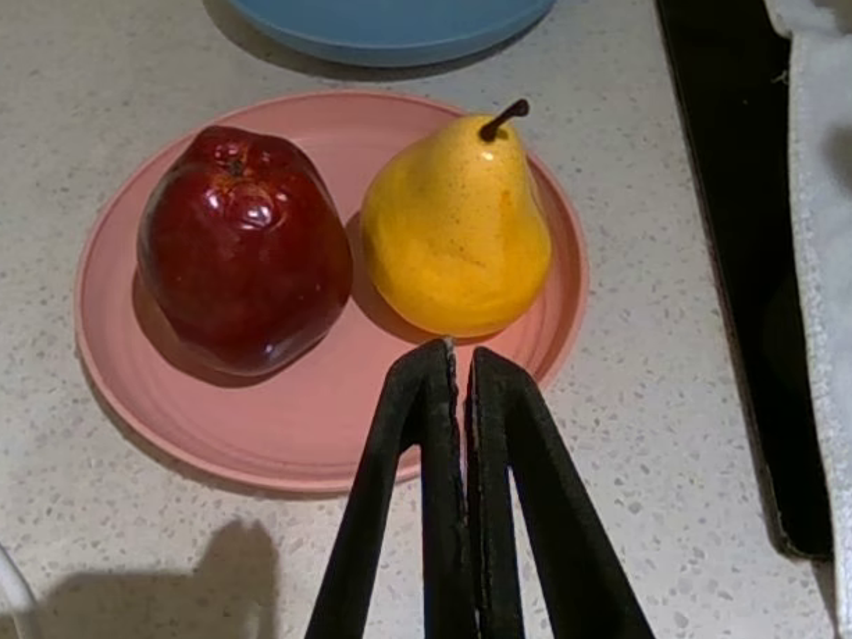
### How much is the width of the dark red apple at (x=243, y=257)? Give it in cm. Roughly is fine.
7

